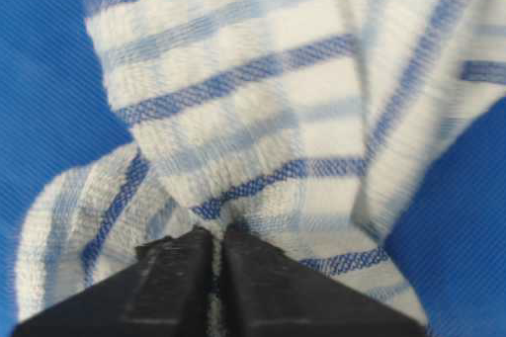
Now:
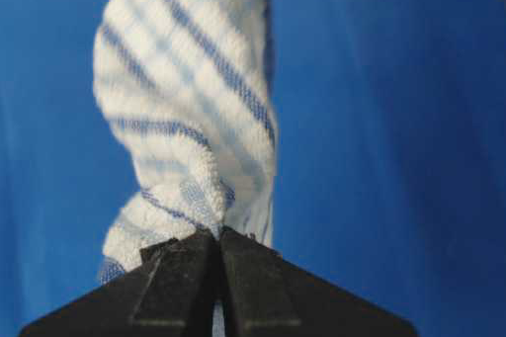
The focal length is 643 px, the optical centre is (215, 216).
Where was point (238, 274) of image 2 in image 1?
on the gripper
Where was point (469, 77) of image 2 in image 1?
out of view
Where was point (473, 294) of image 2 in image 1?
out of view
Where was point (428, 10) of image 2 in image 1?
out of view
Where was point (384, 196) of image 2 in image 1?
out of view
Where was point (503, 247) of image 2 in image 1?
out of view
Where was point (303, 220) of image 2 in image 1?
out of view
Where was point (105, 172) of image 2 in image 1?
out of view
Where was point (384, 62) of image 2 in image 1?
out of view
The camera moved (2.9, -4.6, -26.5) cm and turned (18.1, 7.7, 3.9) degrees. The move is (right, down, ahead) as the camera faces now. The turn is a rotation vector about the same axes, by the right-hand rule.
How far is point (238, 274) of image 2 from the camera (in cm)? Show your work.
Same point in image 1: it moves with the camera, so can't triangulate
Depth by eye ~ 11.8 cm
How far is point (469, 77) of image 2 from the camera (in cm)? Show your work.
Same point in image 1: out of view, so can't triangulate
Depth by eye ~ 51.1 cm
